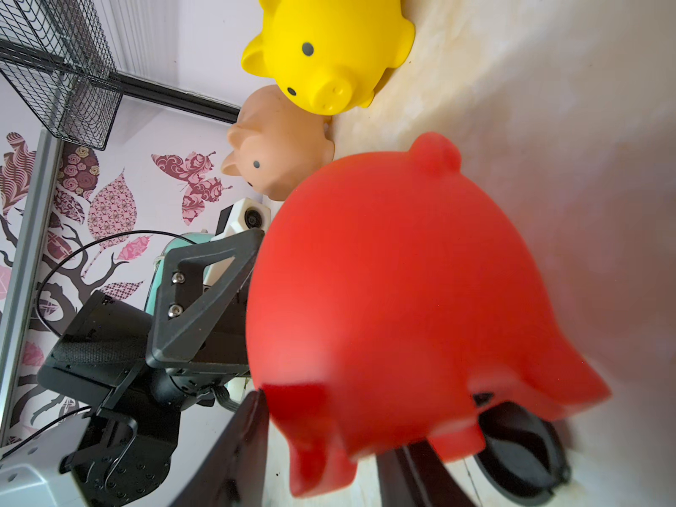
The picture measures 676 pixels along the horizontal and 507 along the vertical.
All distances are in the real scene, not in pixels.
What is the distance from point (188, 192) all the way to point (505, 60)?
0.700 m

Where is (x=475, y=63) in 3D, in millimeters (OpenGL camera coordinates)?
(74, 96, -155)

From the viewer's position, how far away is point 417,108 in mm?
196

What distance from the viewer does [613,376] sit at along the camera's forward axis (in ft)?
0.314

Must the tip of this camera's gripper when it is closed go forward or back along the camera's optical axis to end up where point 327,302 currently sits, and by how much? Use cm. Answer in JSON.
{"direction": "back", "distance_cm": 1.8}

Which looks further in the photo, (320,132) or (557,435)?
(320,132)

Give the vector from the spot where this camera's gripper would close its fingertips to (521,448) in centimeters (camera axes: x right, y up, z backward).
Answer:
(7.6, -2.2, -1.9)

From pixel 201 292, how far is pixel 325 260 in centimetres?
13.2

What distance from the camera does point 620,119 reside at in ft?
0.327

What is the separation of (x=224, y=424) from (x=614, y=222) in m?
0.770

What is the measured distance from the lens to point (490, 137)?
14.3 cm

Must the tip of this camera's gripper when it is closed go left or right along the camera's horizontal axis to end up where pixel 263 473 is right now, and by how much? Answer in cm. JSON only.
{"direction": "left", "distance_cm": 1.8}

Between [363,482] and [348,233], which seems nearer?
[348,233]

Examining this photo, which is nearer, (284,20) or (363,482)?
(284,20)

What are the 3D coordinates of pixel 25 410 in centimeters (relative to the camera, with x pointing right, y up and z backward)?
(-61.8, -28.9, -53.2)

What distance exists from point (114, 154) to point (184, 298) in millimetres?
653

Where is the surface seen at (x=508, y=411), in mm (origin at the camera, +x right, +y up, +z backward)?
(69, -60, -121)

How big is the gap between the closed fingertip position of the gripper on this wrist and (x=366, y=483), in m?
0.147

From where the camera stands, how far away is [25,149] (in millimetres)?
536

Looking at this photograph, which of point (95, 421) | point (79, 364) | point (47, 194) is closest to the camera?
point (79, 364)

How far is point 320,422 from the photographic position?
0.258 ft

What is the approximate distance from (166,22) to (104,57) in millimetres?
173

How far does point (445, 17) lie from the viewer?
180 millimetres

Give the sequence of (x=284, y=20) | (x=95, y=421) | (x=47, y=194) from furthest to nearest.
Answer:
1. (x=47, y=194)
2. (x=95, y=421)
3. (x=284, y=20)

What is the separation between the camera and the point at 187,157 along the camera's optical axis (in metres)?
0.679

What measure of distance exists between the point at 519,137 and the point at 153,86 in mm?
776

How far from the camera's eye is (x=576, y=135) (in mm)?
110
